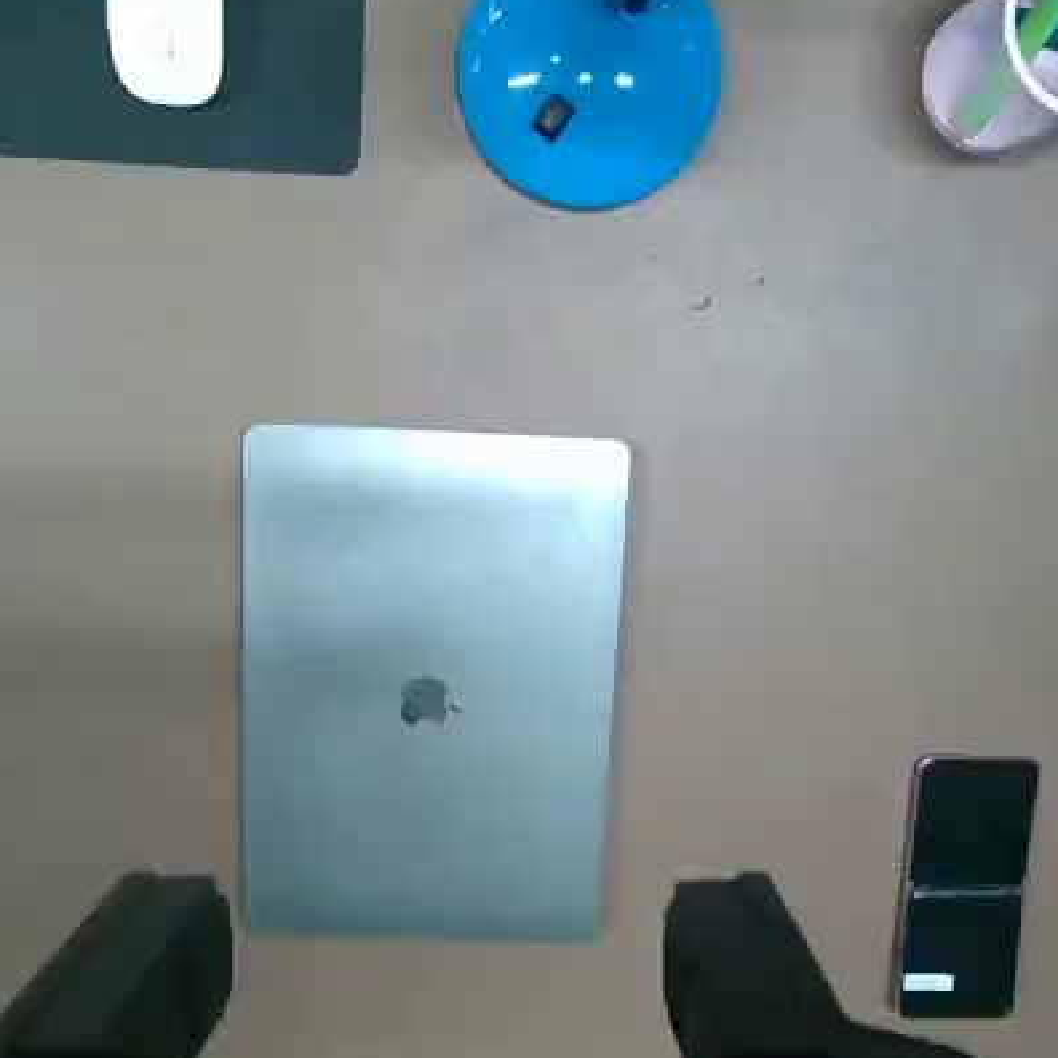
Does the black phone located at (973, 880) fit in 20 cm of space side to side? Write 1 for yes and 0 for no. 1
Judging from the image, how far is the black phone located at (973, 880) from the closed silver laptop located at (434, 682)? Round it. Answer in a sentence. The estimated distance from the closed silver laptop located at (434, 682) to the black phone located at (973, 880) is 35 cm.
